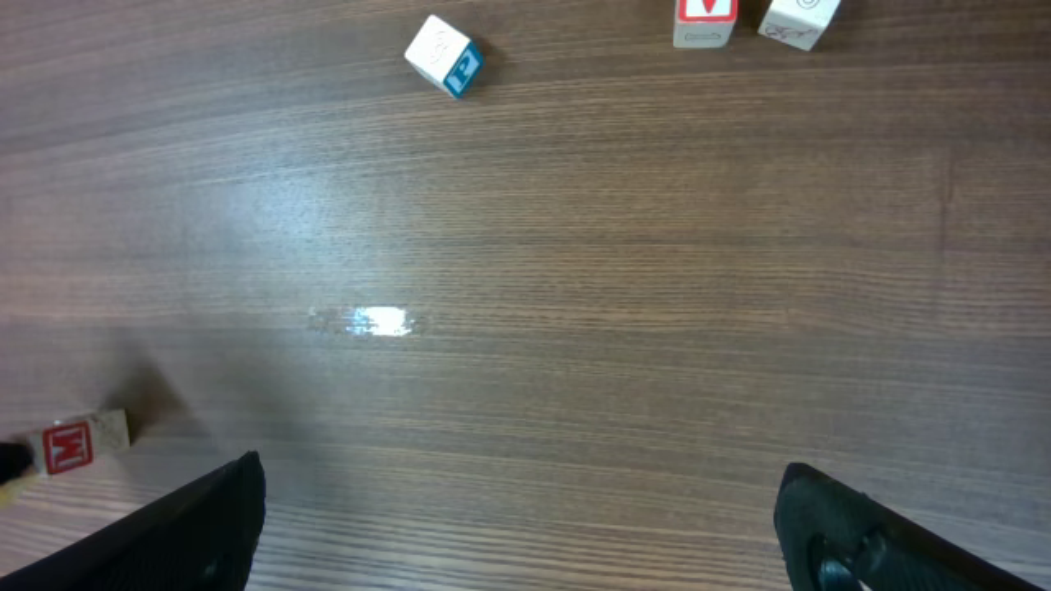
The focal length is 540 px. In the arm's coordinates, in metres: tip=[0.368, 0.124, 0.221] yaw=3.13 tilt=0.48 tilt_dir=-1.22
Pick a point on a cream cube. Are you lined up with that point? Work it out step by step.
Cream cube: at (713, 27)
Spot straight below the gripper: (590, 357)
Gap right in the image ≈ 0.067 m
Gap up in the image ≈ 0.185 m
Image right, in the arm's axes = (cos(yaw), sin(yaw)) = (cos(3.13), sin(3.13)) = (-1.000, 0.012)
Image up, in the arm's axes = (-sin(yaw), cos(yaw)) = (-0.012, -1.000)
Move = gap right * image right + gap up * image up = 0.067 * (-1.000, 0.012) + 0.185 * (-0.012, -1.000) = (-0.069, -0.184) m
Target = tip + move = (0.368, 0.124) + (-0.069, -0.184) = (0.299, -0.060) m
Distance to move = sqrt((-0.069)^2 + (-0.184)^2) = 0.197 m
Lined up (within 0.02 m)? 0.197 >= 0.02, so no
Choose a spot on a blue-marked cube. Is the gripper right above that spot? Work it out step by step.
Blue-marked cube: at (444, 54)
Spot straight below the gripper: (590, 357)
Gap right in the image ≈ -0.085 m
Gap up in the image ≈ 0.178 m
Image right, in the arm's axes = (cos(yaw), sin(yaw)) = (cos(3.13), sin(3.13)) = (-1.000, 0.012)
Image up, in the arm's axes = (-sin(yaw), cos(yaw)) = (-0.012, -1.000)
Move = gap right * image right + gap up * image up = -0.085 * (-1.000, 0.012) + 0.178 * (-0.012, -1.000) = (0.083, -0.179) m
Target = tip + move = (0.368, 0.124) + (0.083, -0.179) = (0.451, -0.055) m
Distance to move = sqrt(0.083^2 + (-0.179)^2) = 0.197 m
Lined up (within 0.02 m)? 0.197 >= 0.02, so no
